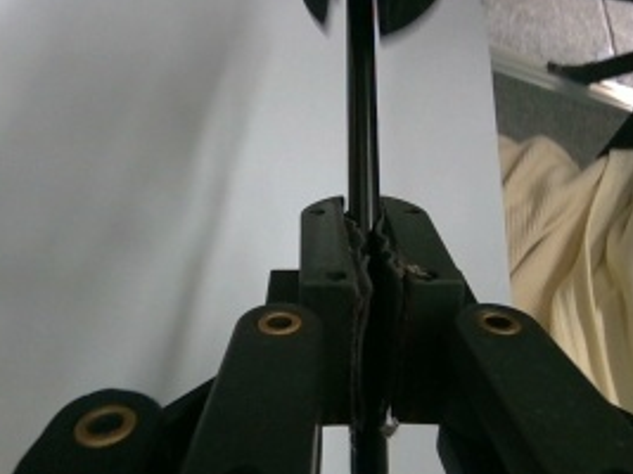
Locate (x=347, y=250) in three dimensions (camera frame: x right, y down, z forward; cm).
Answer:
(0.5, 0.2, 9.1)

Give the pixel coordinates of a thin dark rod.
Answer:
(361, 93)

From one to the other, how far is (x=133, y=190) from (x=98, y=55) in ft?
0.22

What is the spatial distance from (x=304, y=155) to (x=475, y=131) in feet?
0.28

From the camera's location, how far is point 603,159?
0.32 m

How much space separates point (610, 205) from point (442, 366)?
0.26 m

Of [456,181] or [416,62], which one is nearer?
[456,181]

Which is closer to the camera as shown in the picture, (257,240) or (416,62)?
(257,240)

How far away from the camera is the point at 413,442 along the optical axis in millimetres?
160

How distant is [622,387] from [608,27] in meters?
1.63

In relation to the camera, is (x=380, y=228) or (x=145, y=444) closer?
(x=145, y=444)

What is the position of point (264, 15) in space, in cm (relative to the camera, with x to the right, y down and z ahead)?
(-2.5, -10.4, 24.0)

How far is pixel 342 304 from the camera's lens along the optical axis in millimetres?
79

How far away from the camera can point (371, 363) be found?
0.09m

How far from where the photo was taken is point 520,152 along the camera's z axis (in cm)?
32.4

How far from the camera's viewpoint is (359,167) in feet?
0.34

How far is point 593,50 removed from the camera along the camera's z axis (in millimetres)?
1428

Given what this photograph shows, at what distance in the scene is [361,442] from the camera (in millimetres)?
90
